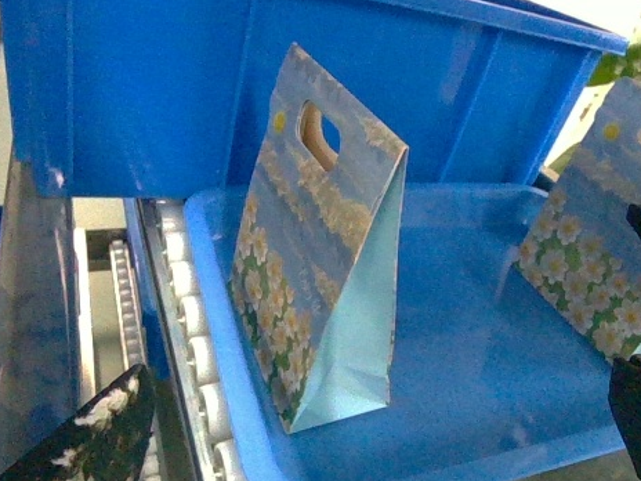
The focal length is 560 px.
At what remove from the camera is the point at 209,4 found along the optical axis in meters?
0.335

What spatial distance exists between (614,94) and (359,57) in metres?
0.172

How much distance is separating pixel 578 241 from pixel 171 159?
0.285 metres

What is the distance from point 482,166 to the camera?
518 mm

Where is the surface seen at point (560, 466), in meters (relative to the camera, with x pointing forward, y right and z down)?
(0.243, 0.108, 0.102)

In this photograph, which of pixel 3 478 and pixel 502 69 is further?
pixel 502 69

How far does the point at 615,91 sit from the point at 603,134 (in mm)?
28

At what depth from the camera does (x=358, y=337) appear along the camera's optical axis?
9.83 inches

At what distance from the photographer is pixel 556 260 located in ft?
1.302

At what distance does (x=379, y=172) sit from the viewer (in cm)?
20.9

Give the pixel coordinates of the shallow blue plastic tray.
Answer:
[492, 449]

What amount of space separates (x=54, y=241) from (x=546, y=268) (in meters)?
0.335

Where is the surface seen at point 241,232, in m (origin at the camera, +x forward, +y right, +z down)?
(0.336, -0.047, -0.004)

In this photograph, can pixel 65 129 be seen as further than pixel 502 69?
No

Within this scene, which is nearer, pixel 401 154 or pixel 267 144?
pixel 401 154

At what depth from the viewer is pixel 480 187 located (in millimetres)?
504

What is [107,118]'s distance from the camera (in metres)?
0.356

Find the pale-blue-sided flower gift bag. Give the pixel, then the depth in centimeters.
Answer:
[322,245], 24.5 centimeters

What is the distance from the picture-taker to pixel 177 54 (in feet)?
1.137
